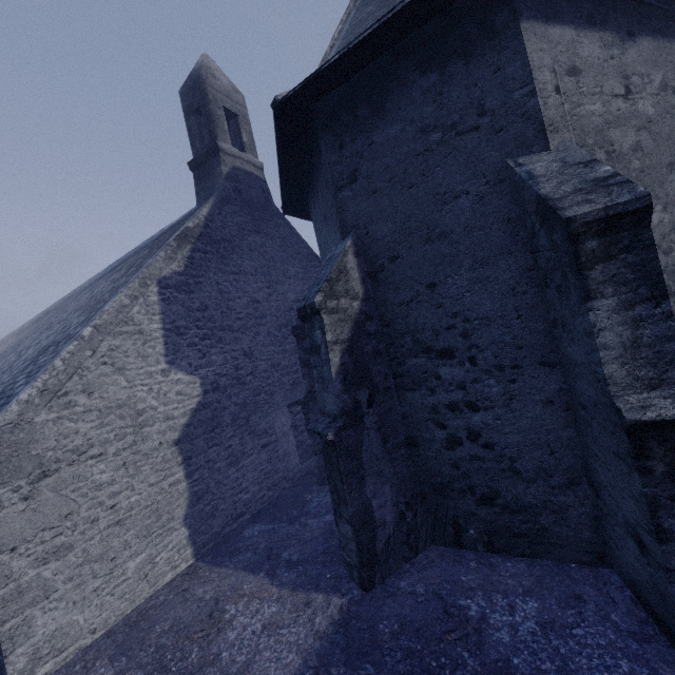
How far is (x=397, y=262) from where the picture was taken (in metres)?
5.13

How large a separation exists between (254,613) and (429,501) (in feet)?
9.69

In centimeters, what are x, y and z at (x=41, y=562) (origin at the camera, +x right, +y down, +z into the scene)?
(-403, 307, 460)

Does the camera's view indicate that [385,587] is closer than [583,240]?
No

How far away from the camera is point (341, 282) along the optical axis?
5074 millimetres

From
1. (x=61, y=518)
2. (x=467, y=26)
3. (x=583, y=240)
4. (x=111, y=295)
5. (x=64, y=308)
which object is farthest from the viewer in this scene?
(x=64, y=308)

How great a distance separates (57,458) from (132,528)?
5.62ft

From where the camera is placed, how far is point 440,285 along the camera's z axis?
4824 millimetres

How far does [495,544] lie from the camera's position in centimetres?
479

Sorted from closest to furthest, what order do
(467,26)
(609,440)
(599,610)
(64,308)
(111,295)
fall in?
(609,440) < (599,610) < (467,26) < (111,295) < (64,308)

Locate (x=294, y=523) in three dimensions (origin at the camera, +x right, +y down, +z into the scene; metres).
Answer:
(-0.88, 3.85, 6.98)

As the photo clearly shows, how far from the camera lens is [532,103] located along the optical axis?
4043 millimetres

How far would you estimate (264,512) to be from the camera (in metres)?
7.84

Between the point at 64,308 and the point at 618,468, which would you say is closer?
the point at 618,468

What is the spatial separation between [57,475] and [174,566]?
269 centimetres

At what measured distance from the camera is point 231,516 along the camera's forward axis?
734 cm

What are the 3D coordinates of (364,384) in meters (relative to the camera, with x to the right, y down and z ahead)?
(0.40, 0.70, 5.05)

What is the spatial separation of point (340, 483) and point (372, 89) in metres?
5.80

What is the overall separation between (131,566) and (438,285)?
6619 mm

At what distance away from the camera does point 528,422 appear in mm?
4410

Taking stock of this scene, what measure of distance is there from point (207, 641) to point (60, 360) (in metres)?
4.59

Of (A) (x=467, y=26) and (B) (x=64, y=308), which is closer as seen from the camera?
(A) (x=467, y=26)

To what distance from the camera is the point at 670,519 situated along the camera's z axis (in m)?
2.90
